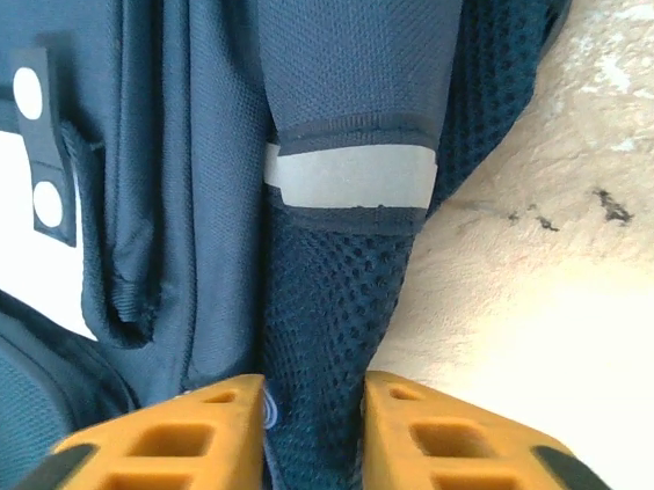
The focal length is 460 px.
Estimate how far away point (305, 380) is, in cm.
9.8
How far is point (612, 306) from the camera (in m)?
0.122
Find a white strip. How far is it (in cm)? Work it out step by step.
Location: (390, 175)
Edges: (351, 148), (351, 208)
Apparent size = 208 - 148 = 60 px
Physical size: about 1.1 cm
Distance = focal length * physical size / apparent size = 460 * 1.1 / 60 = 8.4 cm
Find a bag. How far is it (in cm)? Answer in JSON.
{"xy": [263, 145], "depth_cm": 10.4}
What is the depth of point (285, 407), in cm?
10.4
